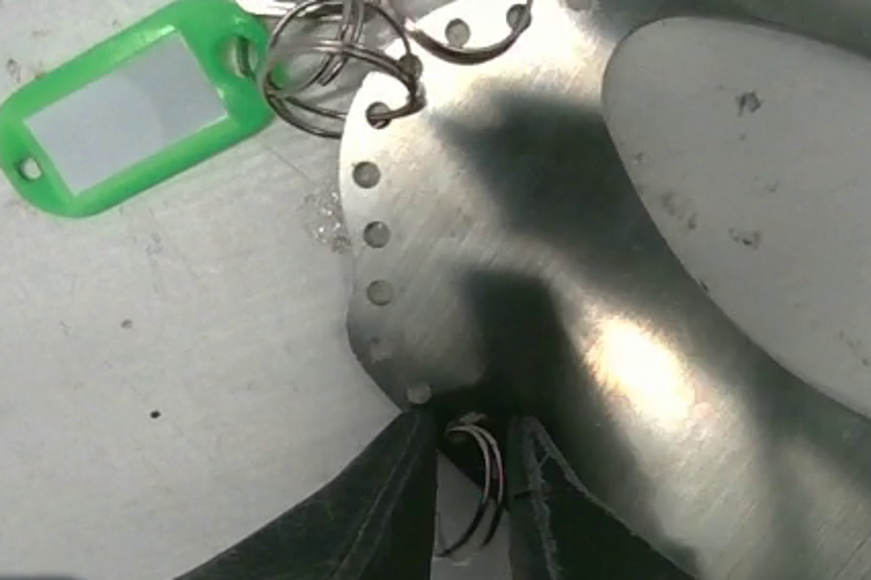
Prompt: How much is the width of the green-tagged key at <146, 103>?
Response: About 22 millimetres.

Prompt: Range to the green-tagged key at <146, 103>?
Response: The camera is 140 millimetres from the green-tagged key at <146, 103>.

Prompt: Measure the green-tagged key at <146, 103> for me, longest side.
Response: close to 48 millimetres

